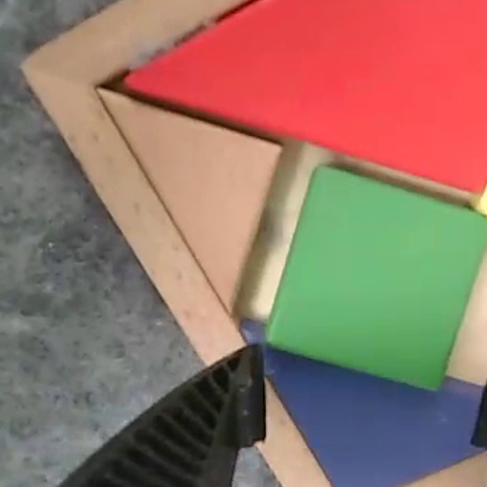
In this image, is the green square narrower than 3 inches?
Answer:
yes
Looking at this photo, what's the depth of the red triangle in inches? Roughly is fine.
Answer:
roughly 4 inches
